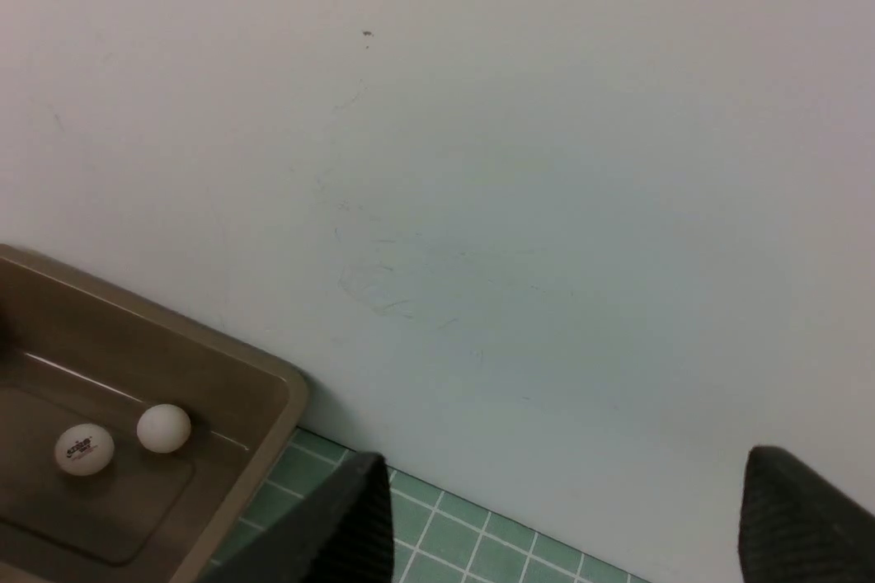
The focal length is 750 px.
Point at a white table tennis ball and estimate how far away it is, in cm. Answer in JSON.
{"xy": [86, 442], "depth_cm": 57.5}
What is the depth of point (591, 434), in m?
0.589
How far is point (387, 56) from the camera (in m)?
0.415
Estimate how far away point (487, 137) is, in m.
0.433
